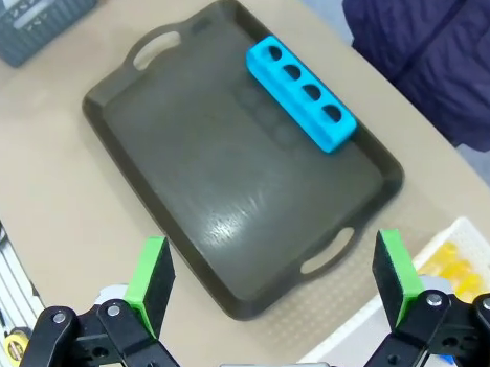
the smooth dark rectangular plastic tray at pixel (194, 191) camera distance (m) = 0.490
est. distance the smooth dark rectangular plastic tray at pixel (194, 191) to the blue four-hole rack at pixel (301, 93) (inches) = 7.4
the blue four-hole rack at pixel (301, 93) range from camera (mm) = 482
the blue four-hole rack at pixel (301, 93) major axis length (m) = 0.173
